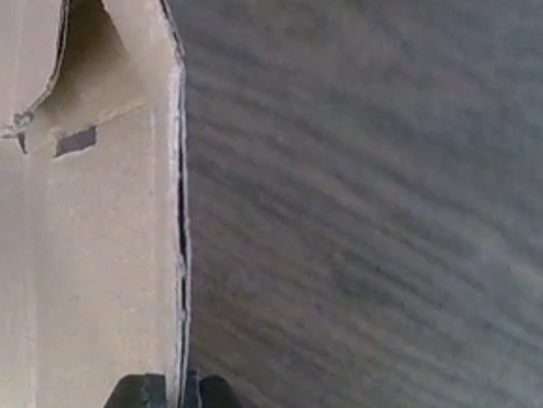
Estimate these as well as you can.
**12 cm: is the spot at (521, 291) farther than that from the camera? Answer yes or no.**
yes

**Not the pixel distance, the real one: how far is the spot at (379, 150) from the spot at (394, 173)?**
1.0 cm

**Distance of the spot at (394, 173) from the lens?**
27.1 cm

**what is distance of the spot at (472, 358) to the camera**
25.4 cm

